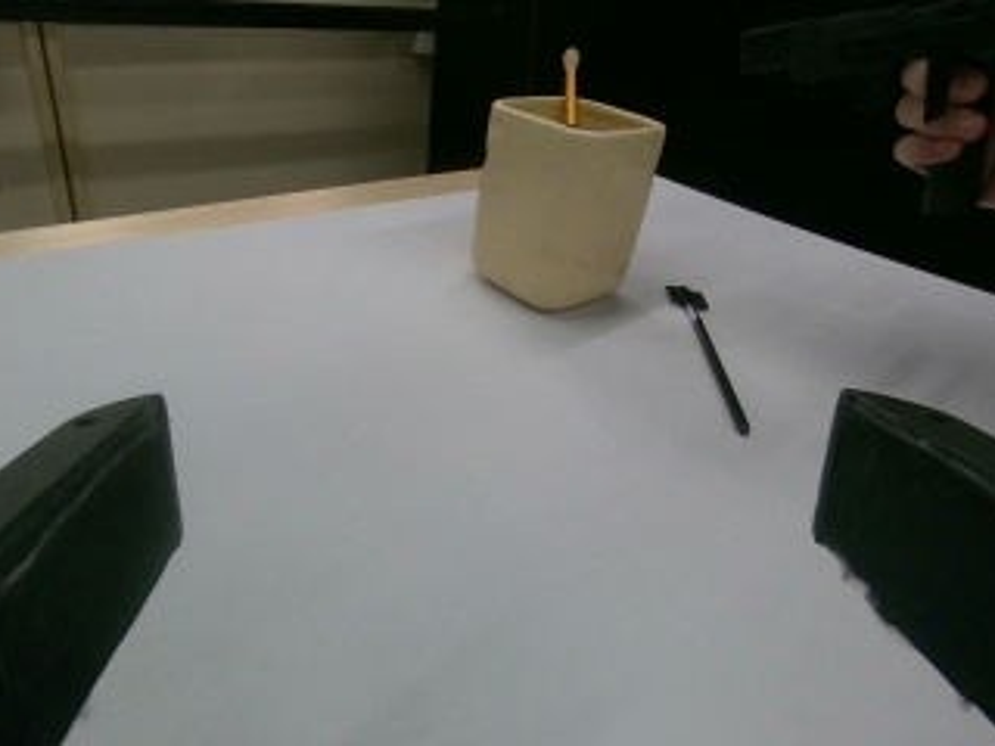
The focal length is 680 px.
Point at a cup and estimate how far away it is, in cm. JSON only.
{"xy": [567, 200], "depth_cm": 37.4}
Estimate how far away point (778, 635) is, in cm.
23.0
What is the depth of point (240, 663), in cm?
20.0
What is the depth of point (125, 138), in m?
1.417
